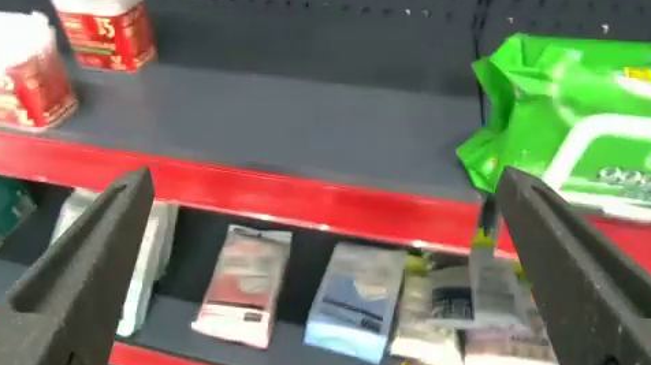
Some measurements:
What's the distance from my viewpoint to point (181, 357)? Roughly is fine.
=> ~66 cm.
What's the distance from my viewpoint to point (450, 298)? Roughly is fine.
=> ~67 cm.
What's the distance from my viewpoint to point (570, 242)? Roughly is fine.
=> ~10 cm.
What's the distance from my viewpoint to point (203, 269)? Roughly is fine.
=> ~78 cm.
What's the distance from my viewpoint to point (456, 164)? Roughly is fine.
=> ~36 cm.
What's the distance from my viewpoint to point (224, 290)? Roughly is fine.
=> ~71 cm.
